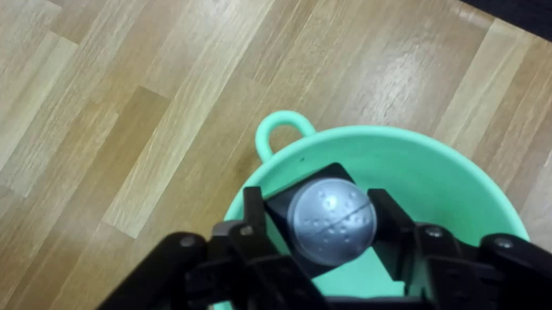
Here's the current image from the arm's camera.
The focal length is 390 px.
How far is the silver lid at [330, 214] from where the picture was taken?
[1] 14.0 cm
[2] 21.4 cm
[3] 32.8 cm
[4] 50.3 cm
1
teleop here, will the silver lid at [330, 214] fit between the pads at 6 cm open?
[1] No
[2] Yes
2
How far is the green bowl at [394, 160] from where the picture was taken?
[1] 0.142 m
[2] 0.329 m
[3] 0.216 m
3
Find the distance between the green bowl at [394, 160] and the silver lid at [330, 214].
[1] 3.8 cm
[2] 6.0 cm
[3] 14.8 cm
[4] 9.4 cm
4
